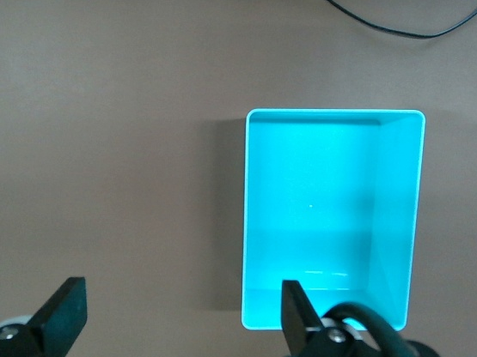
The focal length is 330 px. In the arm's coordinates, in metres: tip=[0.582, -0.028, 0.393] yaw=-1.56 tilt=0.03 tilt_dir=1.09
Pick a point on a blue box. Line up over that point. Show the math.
Blue box: at (333, 174)
Spot straight below the gripper: (205, 176)
Error right in the image ≈ 0.213 m
Error up in the image ≈ 0.002 m
Image right, in the arm's axes = (cos(yaw), sin(yaw)) = (cos(-1.56), sin(-1.56)) = (0.011, -1.000)
Image up, in the arm's axes = (-sin(yaw), cos(yaw)) = (1.000, 0.011)
Move = error right × image right + error up × image up = 0.213 × (0.011, -1.000) + 0.002 × (1.000, 0.011) = (0.004, -0.213) m
Target = tip + move = (0.582, -0.028) + (0.004, -0.213) = (0.586, -0.241) m
Distance to move = √(0.004² + (-0.213)²) = 0.213 m
Already lined up (within 0.02 m)? 0.213 ≥ 0.02, so no
